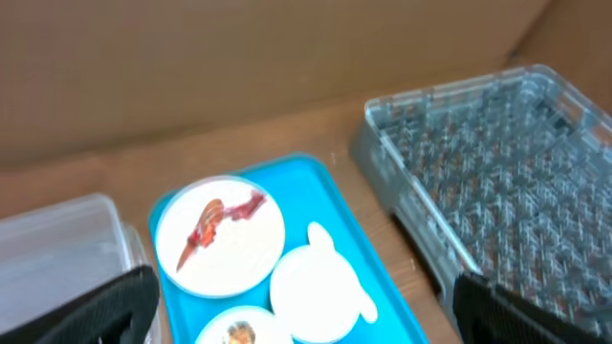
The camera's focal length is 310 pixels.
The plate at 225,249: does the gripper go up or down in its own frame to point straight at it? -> down
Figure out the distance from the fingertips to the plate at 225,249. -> about 385 millimeters
